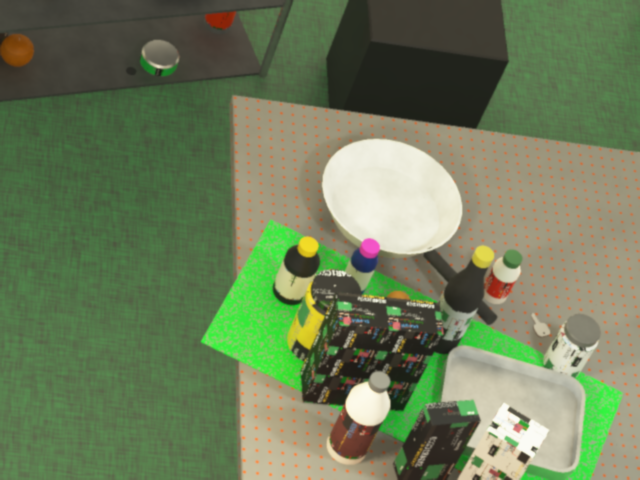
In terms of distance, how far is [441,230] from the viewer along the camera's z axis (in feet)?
11.99

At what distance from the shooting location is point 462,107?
16.022ft

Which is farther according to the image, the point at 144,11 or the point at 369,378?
the point at 144,11

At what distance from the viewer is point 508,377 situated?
3513 millimetres

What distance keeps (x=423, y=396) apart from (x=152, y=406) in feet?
3.51

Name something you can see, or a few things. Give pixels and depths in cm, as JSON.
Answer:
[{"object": "jar", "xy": [573, 345], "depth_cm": 346.9}, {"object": "box", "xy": [437, 440], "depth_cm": 324.9}]

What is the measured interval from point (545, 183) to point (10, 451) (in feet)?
3.93

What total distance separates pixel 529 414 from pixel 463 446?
22.8 centimetres

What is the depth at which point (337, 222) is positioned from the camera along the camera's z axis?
357.9 centimetres

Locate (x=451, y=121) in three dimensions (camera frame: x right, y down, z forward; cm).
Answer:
(29.5, -26.5, 492.0)

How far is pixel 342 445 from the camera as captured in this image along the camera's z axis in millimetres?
3305

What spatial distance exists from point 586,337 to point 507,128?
5.589 feet

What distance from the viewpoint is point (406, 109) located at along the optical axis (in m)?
4.88

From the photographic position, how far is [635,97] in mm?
5289

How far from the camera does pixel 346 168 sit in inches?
144.97

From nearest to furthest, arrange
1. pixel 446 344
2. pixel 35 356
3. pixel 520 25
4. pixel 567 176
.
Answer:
1. pixel 446 344
2. pixel 567 176
3. pixel 35 356
4. pixel 520 25

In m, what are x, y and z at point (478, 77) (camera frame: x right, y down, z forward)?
(0.347, -0.356, 4.806)

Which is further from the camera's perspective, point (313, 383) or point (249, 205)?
point (249, 205)
